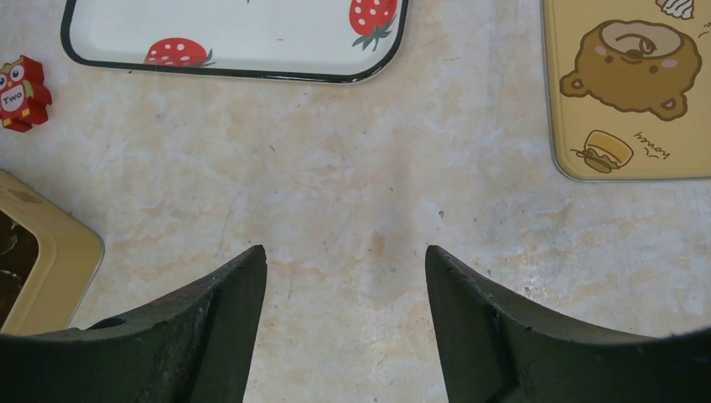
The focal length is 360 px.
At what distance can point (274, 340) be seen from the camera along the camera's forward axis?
0.304 m

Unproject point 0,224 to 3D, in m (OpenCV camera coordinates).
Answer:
(-0.313, 0.018, 0.316)

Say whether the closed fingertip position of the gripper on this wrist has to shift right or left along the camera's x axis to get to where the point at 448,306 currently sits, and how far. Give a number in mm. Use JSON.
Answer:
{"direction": "right", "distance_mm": 33}

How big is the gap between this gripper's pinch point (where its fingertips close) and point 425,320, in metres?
0.160

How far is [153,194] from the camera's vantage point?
345 mm

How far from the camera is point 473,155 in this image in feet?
0.940

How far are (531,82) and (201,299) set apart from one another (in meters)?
0.288

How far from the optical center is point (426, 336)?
0.915 feet

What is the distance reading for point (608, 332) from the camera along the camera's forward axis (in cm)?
7.2

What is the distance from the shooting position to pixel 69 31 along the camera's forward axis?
37.1 centimetres

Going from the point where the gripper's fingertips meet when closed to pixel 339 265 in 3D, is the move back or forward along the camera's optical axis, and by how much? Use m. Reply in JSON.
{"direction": "forward", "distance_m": 0.151}

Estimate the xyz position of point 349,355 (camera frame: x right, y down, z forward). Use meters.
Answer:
(-0.005, 0.121, 0.290)

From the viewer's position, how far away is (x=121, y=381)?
54mm

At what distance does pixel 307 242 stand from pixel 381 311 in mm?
84

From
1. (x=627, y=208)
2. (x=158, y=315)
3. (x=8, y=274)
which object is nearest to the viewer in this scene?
(x=158, y=315)

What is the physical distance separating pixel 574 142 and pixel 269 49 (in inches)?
10.50

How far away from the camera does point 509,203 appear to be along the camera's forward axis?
0.908 feet

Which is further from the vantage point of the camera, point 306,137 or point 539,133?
point 306,137

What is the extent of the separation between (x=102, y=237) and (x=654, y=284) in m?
0.469

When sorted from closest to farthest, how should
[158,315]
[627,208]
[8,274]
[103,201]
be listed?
[158,315], [627,208], [8,274], [103,201]

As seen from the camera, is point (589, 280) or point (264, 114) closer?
point (589, 280)

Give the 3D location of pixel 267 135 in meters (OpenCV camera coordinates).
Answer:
(-0.080, -0.062, 0.327)

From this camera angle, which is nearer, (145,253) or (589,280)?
(589,280)

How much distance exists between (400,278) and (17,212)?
33.7 cm

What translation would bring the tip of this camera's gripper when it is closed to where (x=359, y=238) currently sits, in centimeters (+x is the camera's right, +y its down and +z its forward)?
(0.7, 0.8, 15.0)

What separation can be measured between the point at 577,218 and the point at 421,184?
0.384 ft

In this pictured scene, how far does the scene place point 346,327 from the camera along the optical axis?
0.960 ft
